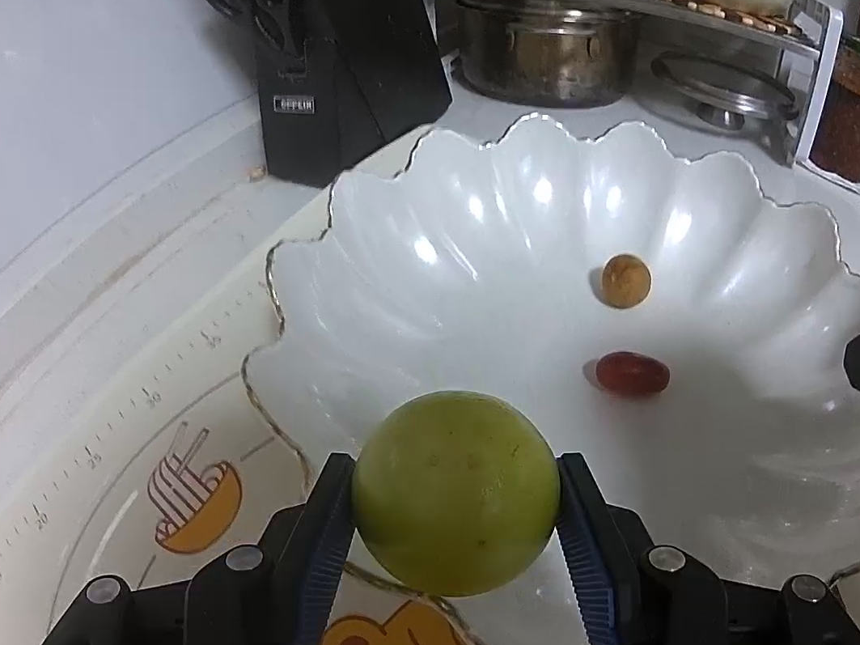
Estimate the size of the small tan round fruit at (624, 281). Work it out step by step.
Real size ≈ 2.9 cm
Opposite edges: (624, 253), (624, 308)
Apparent size = 308 - 253 = 55 px
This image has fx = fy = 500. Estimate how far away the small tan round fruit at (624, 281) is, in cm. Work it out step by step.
Depth = focal length * real size / apparent size = 500 * 2.9 / 55 = 26.4 cm
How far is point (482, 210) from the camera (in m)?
0.272
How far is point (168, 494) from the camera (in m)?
0.200
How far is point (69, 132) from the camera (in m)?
0.245
